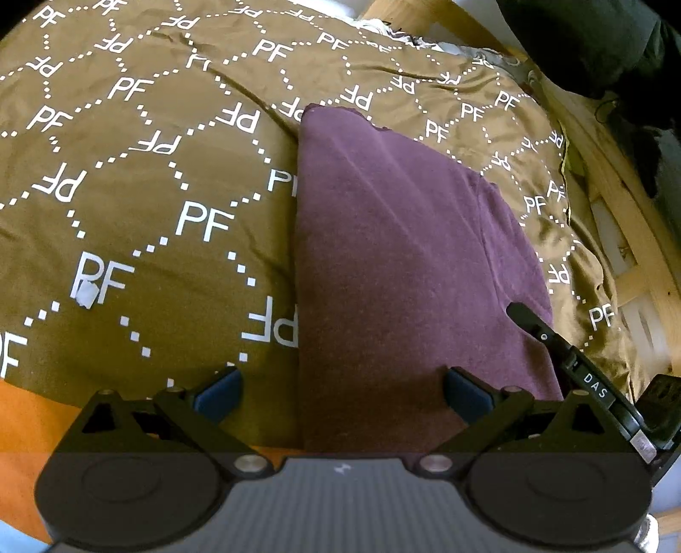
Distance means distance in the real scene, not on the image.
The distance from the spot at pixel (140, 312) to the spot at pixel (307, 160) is 13.0 cm.
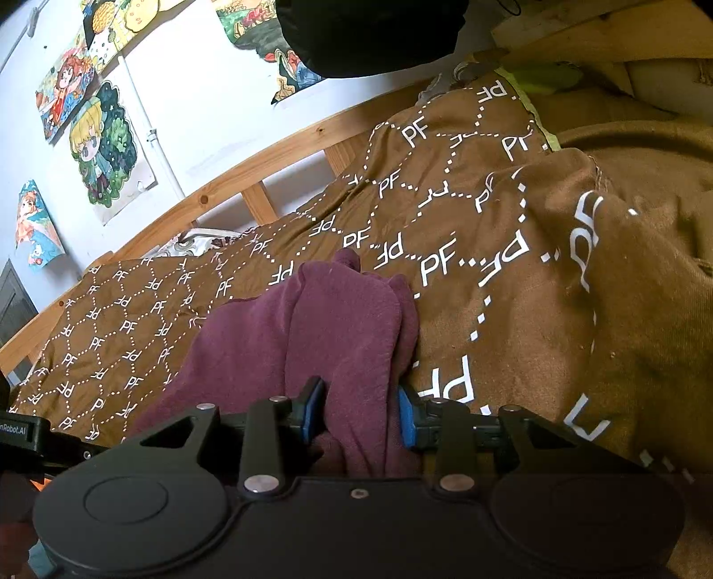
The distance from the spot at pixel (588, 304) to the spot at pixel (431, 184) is 24.8 cm.
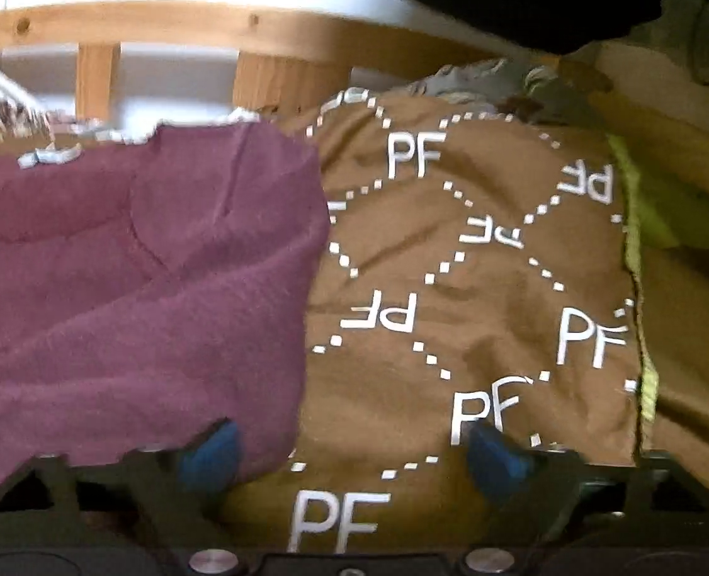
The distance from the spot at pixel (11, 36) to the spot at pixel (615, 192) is 62.6 cm.
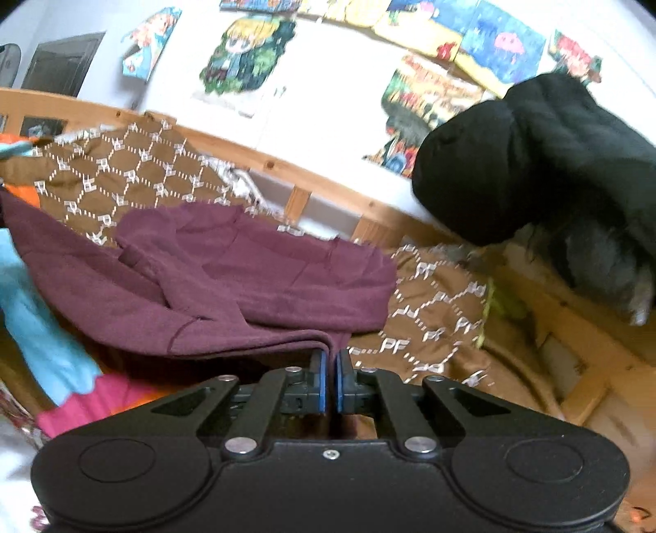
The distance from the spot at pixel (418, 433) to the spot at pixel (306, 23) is 105.1 cm.
